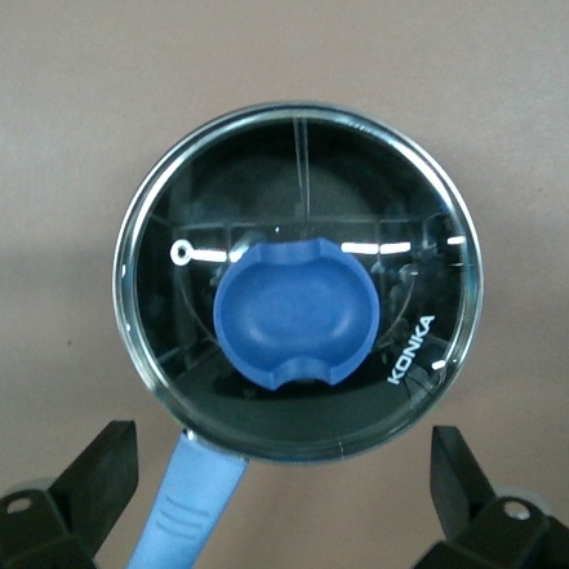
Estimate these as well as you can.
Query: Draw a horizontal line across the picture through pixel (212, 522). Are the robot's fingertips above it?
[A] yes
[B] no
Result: [A] yes
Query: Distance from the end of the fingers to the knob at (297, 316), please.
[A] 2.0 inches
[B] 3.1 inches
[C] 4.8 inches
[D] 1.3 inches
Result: [A] 2.0 inches
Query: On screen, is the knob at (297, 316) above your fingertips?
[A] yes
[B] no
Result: [A] yes
